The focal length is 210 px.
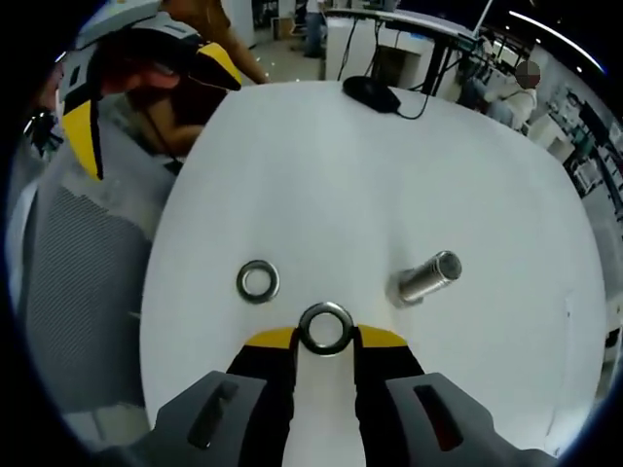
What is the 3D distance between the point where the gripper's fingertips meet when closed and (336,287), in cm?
4.0

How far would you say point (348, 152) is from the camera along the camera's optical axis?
0.223m

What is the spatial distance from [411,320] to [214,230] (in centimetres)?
19.1

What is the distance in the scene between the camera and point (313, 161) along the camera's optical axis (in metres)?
0.216

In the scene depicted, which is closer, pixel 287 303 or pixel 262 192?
pixel 287 303

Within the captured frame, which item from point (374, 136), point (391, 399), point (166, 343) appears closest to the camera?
point (391, 399)

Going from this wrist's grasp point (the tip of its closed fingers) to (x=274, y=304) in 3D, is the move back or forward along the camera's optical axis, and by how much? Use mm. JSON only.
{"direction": "forward", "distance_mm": 26}

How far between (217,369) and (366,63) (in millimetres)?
1993

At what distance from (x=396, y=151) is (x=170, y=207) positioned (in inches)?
10.96

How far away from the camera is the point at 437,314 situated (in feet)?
0.478

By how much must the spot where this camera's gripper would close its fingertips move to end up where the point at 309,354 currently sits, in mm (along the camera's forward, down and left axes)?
(9, 24, 12)

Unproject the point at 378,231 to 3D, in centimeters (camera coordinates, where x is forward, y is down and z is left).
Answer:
(17.9, -0.6, -5.3)

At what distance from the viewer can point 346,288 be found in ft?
0.515

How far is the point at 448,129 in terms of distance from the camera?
266 mm

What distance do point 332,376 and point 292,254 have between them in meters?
0.103

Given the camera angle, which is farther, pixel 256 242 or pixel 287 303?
pixel 256 242

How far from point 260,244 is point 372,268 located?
0.316ft

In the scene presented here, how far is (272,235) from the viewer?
17.6cm

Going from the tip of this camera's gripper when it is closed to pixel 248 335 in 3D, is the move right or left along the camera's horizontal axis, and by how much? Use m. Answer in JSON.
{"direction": "left", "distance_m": 0.058}

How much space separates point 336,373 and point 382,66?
244.5cm

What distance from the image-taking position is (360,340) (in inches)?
3.57

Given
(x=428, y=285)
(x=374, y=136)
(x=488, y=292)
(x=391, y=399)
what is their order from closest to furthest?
(x=391, y=399)
(x=428, y=285)
(x=488, y=292)
(x=374, y=136)

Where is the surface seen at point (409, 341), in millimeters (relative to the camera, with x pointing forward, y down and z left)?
(138, 82, -71)

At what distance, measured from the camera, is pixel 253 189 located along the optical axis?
199mm

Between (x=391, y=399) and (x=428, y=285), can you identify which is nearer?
(x=391, y=399)

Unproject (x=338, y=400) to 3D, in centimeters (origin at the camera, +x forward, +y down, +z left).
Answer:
(11.8, 12.1, -1.4)

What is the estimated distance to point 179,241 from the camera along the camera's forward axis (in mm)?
173
